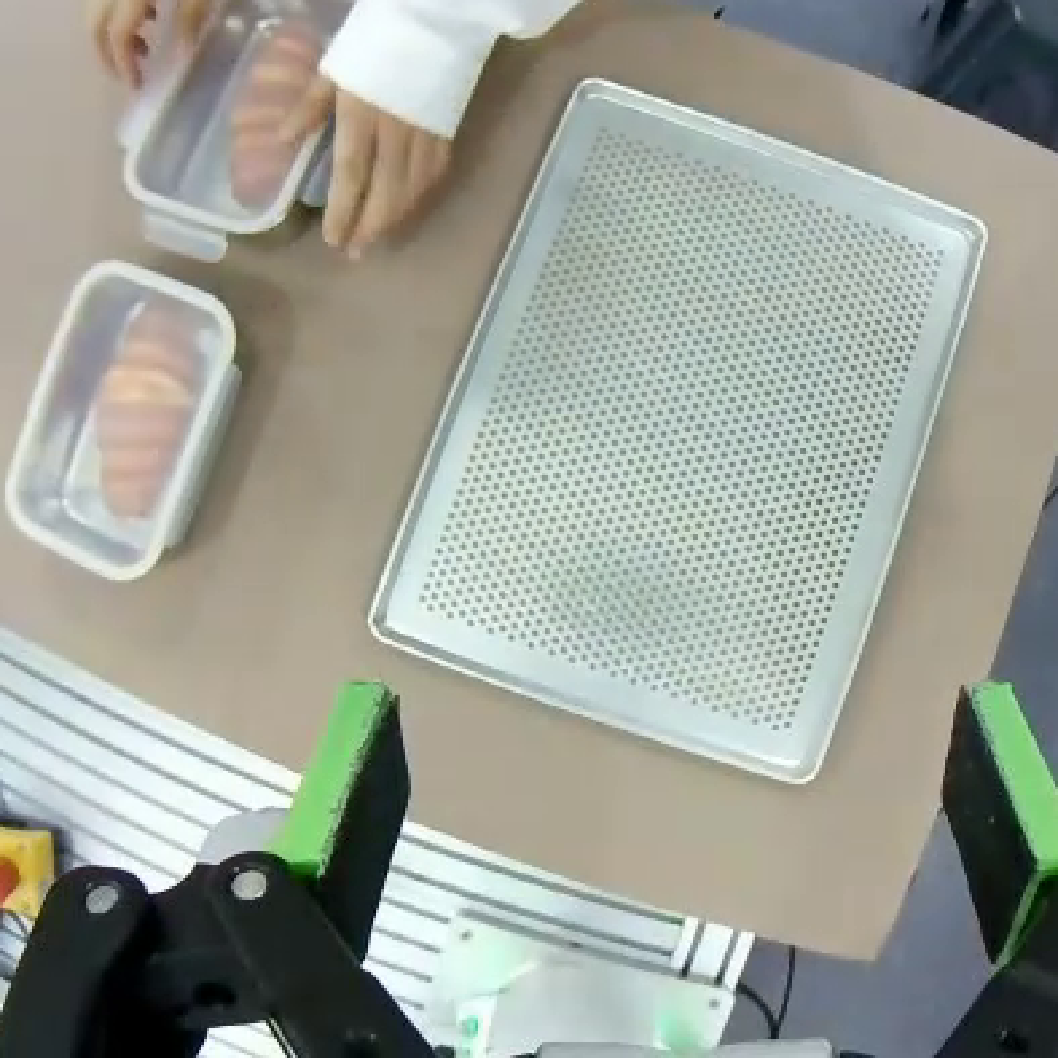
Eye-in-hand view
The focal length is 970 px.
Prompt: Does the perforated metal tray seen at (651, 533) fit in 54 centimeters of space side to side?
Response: yes

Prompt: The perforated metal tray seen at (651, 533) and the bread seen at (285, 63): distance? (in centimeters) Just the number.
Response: 41.7

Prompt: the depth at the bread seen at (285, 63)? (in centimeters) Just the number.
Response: 61.7

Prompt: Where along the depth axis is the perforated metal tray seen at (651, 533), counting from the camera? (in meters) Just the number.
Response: 0.626

